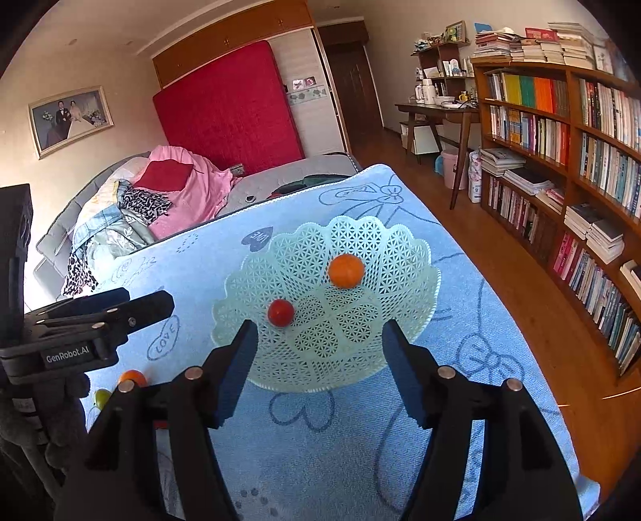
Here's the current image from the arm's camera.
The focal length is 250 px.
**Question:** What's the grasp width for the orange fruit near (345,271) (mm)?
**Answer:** I'd put it at 41 mm.

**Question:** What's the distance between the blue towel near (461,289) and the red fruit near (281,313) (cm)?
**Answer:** ~19.6 cm

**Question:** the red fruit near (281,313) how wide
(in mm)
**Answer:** About 28 mm across.

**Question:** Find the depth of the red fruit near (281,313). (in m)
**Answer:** Its depth is about 0.248 m.

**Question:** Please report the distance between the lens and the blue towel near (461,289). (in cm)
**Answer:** It's 23.5 cm away.

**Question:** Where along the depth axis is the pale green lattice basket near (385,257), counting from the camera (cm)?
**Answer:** It's 26.5 cm away.

